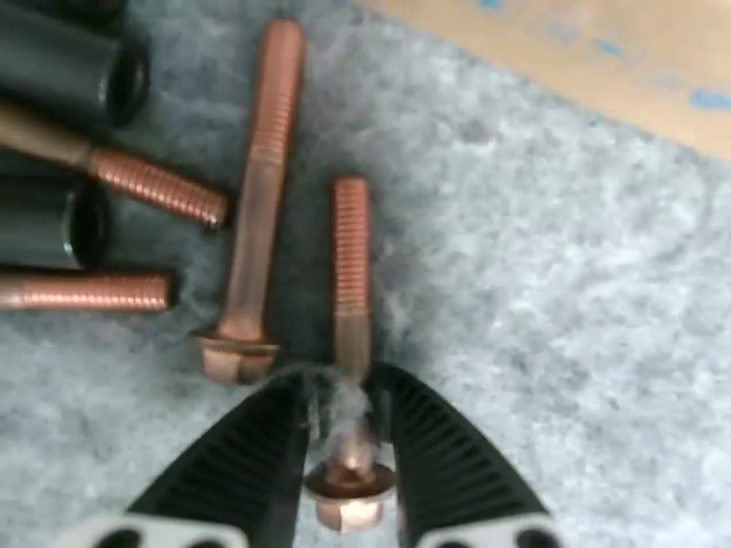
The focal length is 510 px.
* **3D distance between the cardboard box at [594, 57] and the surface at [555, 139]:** 17 millimeters
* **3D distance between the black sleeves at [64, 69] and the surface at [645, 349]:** 122 millimeters
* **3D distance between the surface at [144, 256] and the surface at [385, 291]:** 48 millimeters
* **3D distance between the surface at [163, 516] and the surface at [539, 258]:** 82 millimeters
